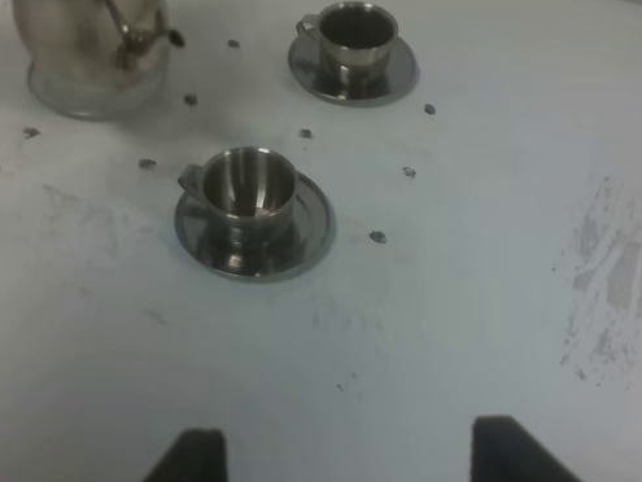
larger camera distance the teapot at [94, 23] or the surface at [359, 112]: the surface at [359, 112]
real distance the surface at [441, 224] to the teapot at [94, 23]: 241 mm
the surface at [160, 359] to the surface at [406, 372] dist: 132 mm
the surface at [346, 213] behind the surface at [160, 359] (depth): 80 mm
